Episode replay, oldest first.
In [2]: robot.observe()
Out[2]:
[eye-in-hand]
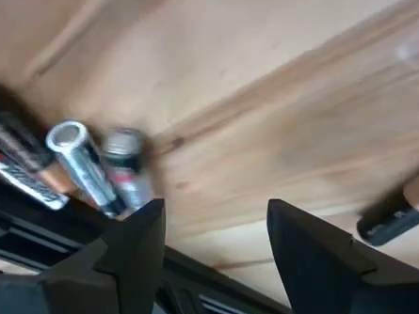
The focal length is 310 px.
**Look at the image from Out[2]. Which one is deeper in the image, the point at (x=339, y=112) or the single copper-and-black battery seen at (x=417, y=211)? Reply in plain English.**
That would be the single copper-and-black battery seen at (x=417, y=211).

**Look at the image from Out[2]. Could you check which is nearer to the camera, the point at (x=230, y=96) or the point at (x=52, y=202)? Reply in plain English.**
Looks like the point at (x=230, y=96).

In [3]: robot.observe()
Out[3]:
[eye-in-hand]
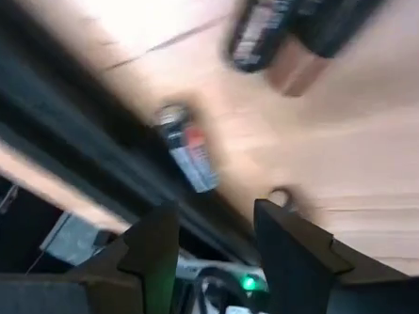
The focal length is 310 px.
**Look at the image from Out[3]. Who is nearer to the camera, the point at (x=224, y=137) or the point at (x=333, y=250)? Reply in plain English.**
The nearer one is the point at (x=333, y=250).

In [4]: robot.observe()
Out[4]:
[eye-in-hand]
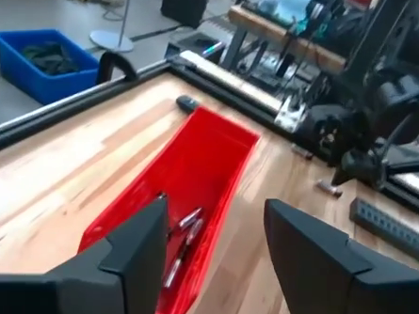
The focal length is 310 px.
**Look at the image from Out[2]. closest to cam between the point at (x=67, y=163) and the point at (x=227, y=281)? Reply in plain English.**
The point at (x=67, y=163), it seems.

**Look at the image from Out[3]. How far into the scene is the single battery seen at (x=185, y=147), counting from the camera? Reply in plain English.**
I'd say 12.4 centimeters.

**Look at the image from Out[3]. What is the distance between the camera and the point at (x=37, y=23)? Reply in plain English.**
Looks like 10.1 centimeters.

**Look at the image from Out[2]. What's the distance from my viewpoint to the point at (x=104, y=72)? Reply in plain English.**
Maybe 9.0 centimeters.

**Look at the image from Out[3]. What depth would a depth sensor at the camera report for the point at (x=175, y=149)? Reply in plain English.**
I'd estimate 12.4 centimeters.

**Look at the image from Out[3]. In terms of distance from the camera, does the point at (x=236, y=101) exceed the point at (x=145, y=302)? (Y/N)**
Y

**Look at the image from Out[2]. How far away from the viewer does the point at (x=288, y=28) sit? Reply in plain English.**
Estimated at 7.7 centimeters.

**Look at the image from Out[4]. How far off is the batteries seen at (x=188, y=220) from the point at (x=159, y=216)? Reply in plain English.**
Somewhere around 31.9 centimeters.

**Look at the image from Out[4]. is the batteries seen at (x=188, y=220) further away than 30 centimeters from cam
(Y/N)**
Y

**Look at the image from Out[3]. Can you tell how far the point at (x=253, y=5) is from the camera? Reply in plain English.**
The point at (x=253, y=5) sits about 7.2 centimeters away.

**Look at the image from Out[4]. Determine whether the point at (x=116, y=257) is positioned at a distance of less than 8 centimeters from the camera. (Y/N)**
Y

